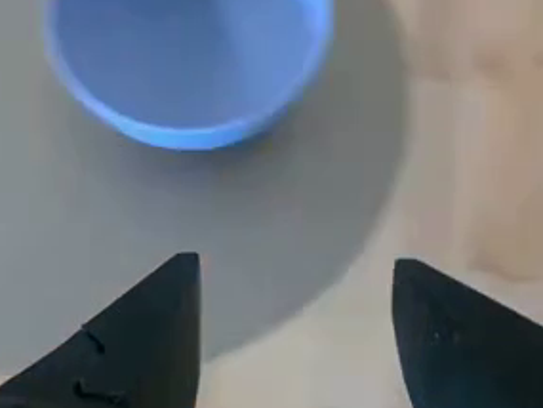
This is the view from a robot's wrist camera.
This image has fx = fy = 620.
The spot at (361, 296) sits 0.353 m from the camera.
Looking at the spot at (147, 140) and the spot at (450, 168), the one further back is the spot at (450, 168).
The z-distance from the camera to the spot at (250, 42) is 0.385 m.
